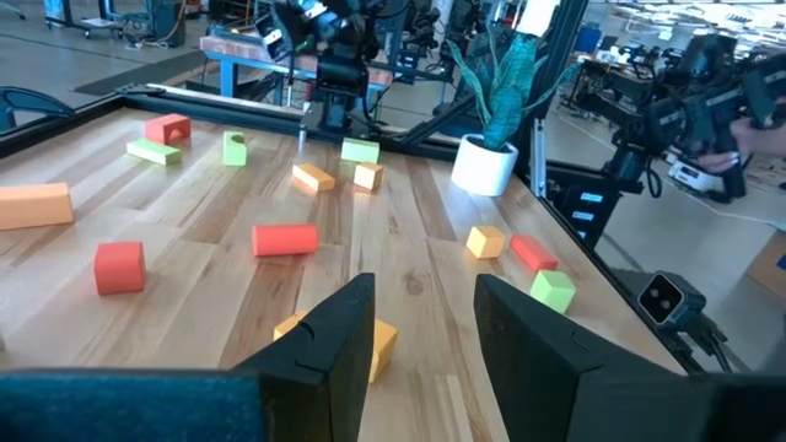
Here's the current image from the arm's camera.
Prompt: Which way would a fan aimed from the yellow-green block at (x=553, y=290) at the orange block at (x=33, y=204) push the air, left or right as seen by the camera?
Response: Left.

Prompt: If objects in the photo were listed from top to bottom, which of the yellow-green block at (x=553, y=290) or the orange block at (x=33, y=204) would come later?
Response: The yellow-green block.

Prompt: Taking x to grow rightward, would the offset dx = x_centre - x_object for the yellow-green block at (x=553, y=290) be negative or positive?
Response: Negative.

Prompt: Treating the picture as a map oriented with south at the top, which is further south: the yellow-green block at (x=553, y=290) or the orange block at (x=33, y=204)?
Response: The orange block.

Prompt: If the orange block at (x=33, y=204) is tapped gently on its right side as the camera sees it, so it shifts a bit, are the red bar at (x=279, y=240) and the orange block at (x=33, y=204) closer together or further apart afterwards?
Response: Further apart.

